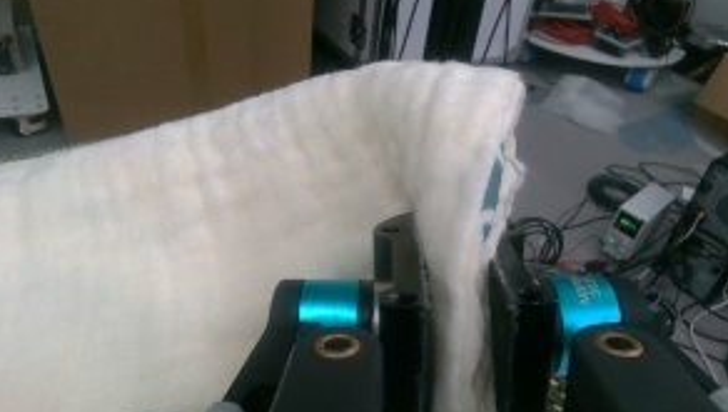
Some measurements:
Point (637, 91) further away than point (148, 193)? Write 1 for yes and 0 for no. 1
Point (360, 263) or point (689, 143): which one is farther away from the camera? Use a full sentence. Depth comparison of point (360, 263) and point (689, 143): the farther is point (689, 143).
What distance separates point (210, 58) from the camera? No need to be exact. Use a full sentence. The estimated depth of point (210, 58) from the camera is 1.7 m.
